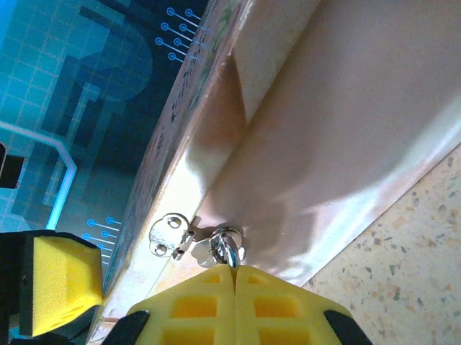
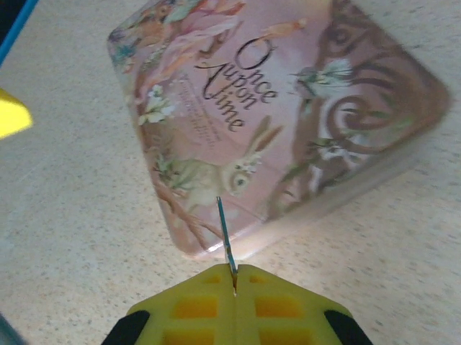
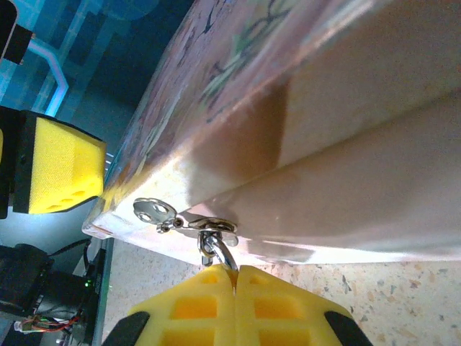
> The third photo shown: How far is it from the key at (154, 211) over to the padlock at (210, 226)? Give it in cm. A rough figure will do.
2
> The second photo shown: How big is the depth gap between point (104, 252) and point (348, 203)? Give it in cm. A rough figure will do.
9
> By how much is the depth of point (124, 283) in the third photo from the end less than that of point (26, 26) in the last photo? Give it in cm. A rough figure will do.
43
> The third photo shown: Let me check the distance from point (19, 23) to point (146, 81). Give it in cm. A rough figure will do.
25
